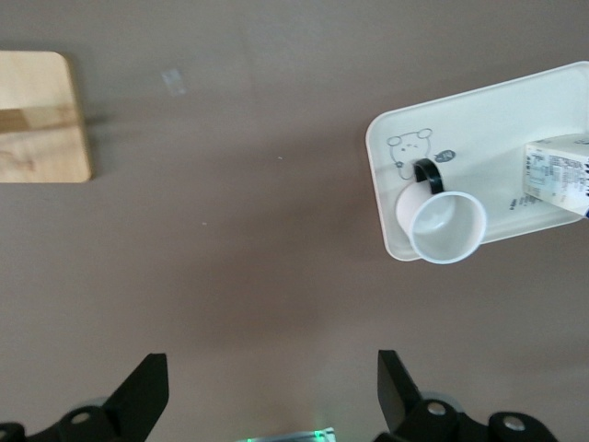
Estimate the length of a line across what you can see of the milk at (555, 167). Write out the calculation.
Real size ≈ 8.8 cm
Edge pixels: (555, 136), (555, 205)
Size in pixels = 205 - 136 = 69 px
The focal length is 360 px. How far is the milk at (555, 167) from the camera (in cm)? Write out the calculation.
Depth = focal length · real size / size in pixels = 360 · 8.8 / 69 = 45.9 cm
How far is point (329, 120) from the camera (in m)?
0.46
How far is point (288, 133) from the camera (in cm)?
46.9
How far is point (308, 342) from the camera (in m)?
0.59
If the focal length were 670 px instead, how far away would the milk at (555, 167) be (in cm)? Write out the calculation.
Depth = focal length · real size / size in pixels = 670 · 8.8 / 69 = 85.4 cm
